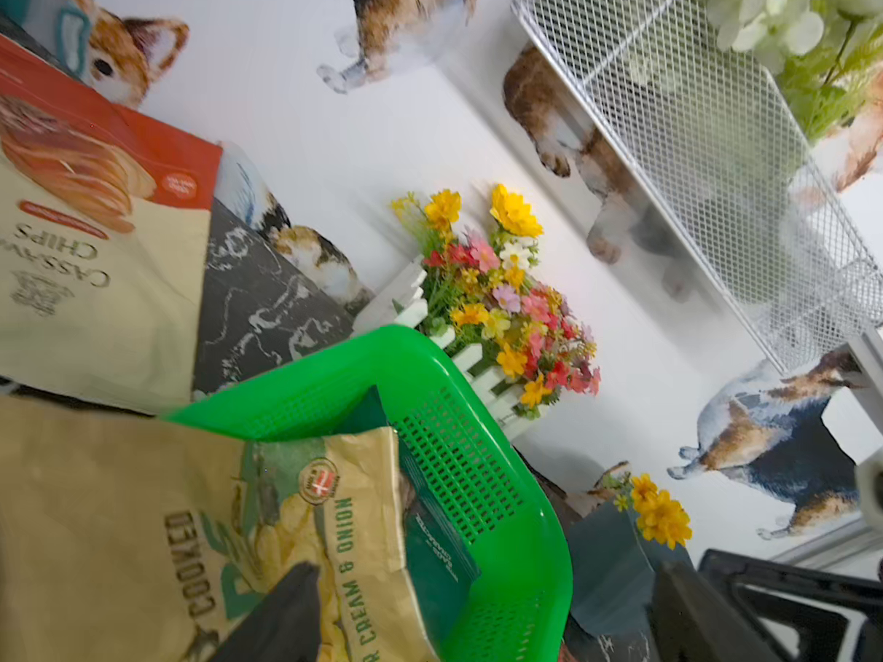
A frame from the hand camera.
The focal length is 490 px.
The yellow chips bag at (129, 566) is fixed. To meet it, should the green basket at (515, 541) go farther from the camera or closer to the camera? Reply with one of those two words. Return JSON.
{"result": "closer"}
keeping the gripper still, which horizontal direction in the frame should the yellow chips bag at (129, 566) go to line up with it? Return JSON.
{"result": "right"}
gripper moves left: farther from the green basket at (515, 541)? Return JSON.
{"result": true}
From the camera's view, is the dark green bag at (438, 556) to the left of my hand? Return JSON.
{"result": true}
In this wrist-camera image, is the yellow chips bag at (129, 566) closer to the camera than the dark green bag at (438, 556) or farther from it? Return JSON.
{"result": "closer"}
